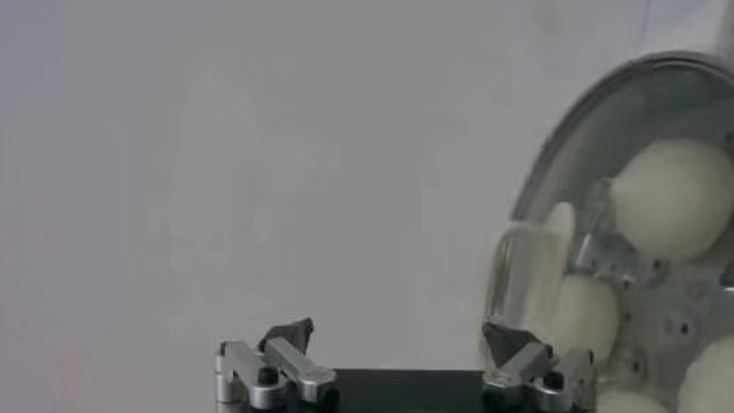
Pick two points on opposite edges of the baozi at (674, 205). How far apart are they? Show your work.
Physical size ≈ 8.4 cm
Edges: (674, 140), (674, 259)
Apparent size = 259 − 140 = 119 px
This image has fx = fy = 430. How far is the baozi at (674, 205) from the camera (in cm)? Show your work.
Distance from the camera = focal length × physical size ÷ apparent size = 430 × 8.4 ÷ 119 = 30.4 cm
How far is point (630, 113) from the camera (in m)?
0.299
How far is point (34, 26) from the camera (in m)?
0.540
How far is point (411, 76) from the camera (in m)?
0.570
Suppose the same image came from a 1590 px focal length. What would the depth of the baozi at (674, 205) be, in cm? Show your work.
Distance from the camera = focal length × physical size ÷ apparent size = 1590 × 8.4 ÷ 119 = 112.2 cm
